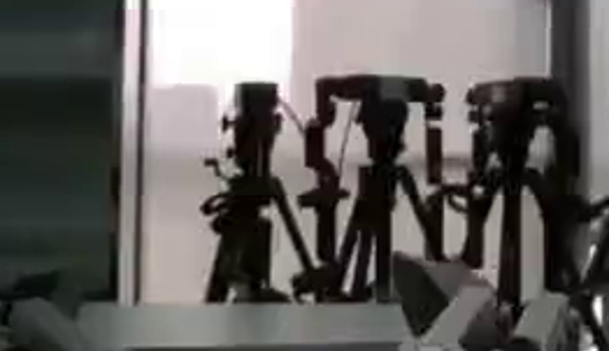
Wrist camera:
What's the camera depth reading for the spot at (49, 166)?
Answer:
Its depth is about 1.61 m.
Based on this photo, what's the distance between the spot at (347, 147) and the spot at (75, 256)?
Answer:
The distance is about 0.58 m.
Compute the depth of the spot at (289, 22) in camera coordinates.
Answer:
Depth: 1.91 m.
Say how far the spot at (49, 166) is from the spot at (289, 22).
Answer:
Close to 0.69 m.
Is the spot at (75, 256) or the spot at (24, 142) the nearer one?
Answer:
That's the spot at (75, 256).
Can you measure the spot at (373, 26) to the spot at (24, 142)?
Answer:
Roughly 0.90 m.
